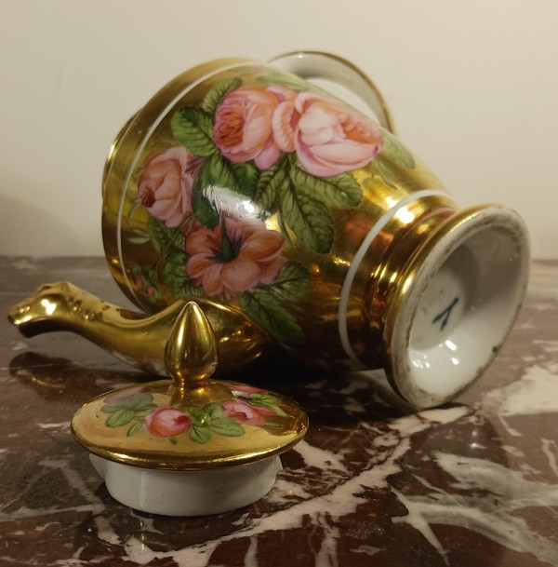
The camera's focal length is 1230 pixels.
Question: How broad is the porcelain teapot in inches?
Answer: About 6.7 in.

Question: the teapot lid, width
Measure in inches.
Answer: About 2.9 in.

